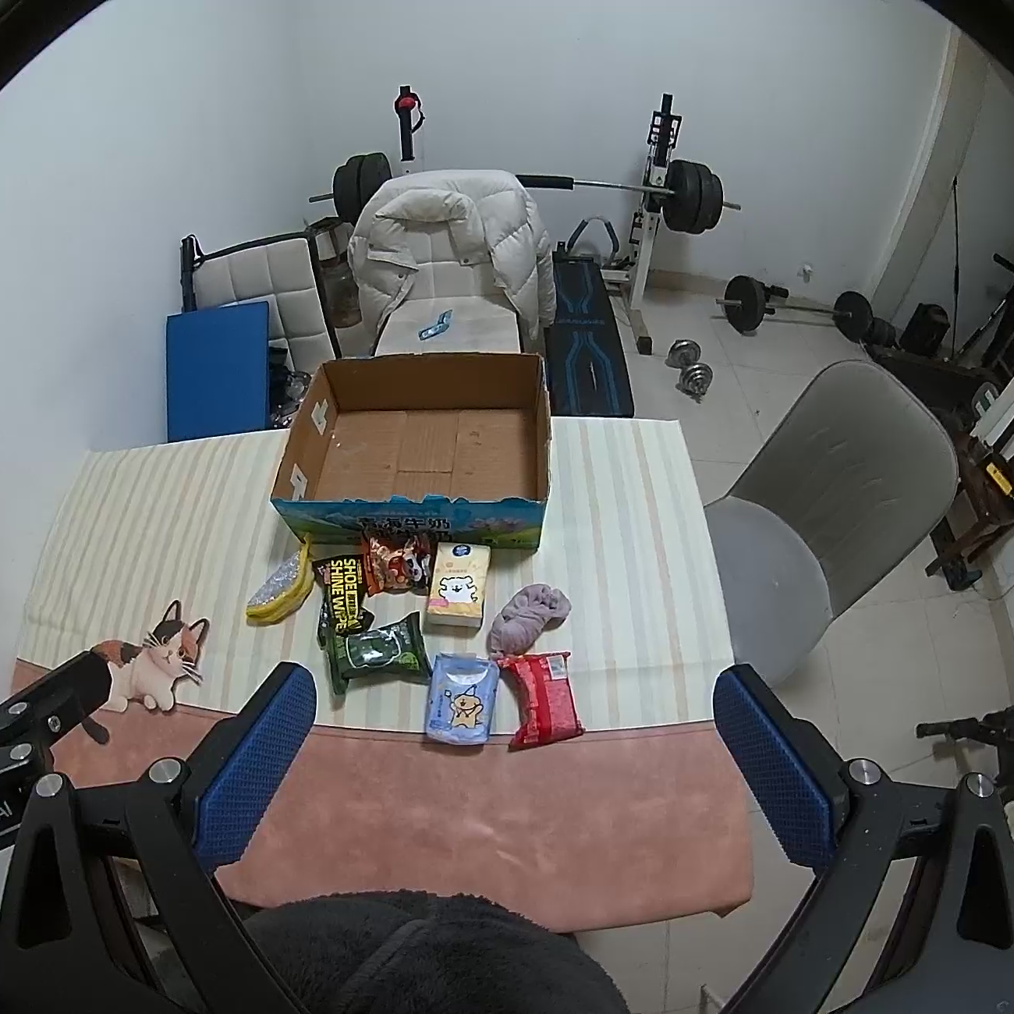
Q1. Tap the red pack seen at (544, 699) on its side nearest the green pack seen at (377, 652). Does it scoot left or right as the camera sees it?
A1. right

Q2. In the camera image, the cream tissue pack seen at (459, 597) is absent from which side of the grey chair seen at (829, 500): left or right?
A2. right

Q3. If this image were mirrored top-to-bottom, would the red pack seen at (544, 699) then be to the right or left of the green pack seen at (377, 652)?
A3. right

